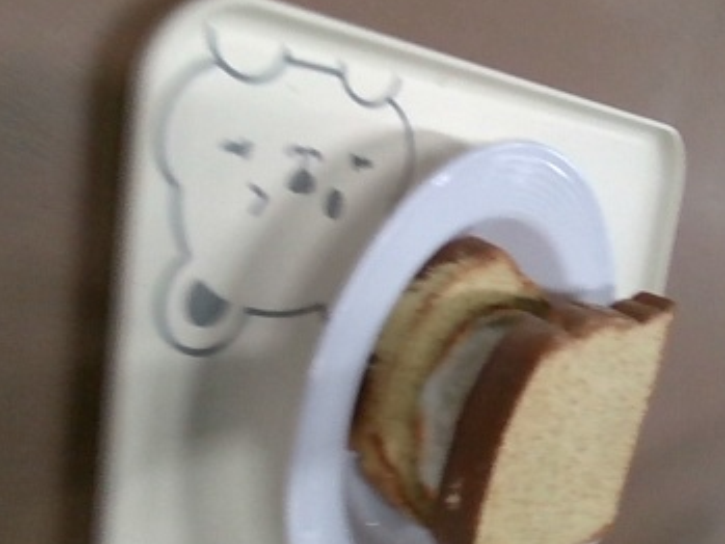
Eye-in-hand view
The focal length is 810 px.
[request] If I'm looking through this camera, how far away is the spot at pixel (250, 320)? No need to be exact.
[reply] Roughly 28 centimetres
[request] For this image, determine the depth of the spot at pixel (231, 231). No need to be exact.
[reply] Roughly 26 centimetres
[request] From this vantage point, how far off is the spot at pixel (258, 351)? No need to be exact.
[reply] Roughly 28 centimetres
